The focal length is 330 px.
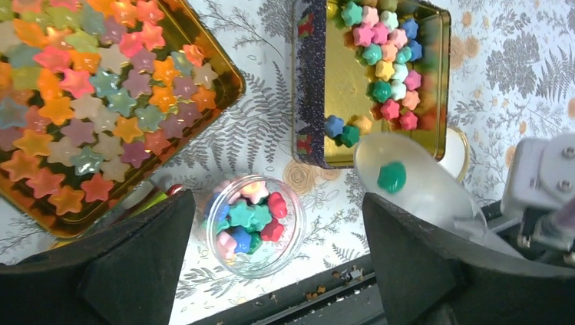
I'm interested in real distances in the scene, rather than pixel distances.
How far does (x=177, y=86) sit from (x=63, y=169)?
4.19 inches

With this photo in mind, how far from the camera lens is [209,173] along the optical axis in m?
0.301

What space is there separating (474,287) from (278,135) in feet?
0.906

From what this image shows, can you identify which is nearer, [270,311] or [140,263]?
[140,263]

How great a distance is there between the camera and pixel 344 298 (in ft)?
1.286

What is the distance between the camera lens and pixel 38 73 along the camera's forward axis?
22.2cm

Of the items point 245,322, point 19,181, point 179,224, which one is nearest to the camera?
point 179,224

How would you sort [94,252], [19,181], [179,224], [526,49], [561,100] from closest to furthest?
1. [94,252]
2. [179,224]
3. [19,181]
4. [526,49]
5. [561,100]

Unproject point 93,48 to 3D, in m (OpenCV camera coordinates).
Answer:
(-0.142, -0.083, 0.236)

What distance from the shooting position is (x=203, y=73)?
28.1cm

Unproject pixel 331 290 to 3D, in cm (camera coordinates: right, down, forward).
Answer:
(5.3, 15.7, 40.5)

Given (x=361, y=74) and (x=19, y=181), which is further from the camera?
(x=361, y=74)

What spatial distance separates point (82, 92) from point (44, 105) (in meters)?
0.026

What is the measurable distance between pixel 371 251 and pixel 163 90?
21.1cm

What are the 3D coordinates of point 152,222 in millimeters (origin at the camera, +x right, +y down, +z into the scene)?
(-42, 19, 102)

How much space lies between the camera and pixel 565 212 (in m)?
0.137

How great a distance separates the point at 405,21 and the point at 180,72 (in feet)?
0.881

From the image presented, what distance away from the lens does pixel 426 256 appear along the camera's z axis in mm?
85

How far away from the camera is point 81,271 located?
6.6 cm

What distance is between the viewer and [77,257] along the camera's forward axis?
73mm

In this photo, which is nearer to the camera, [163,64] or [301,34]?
[163,64]

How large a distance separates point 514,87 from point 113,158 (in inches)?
23.01

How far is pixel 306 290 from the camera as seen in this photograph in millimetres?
385
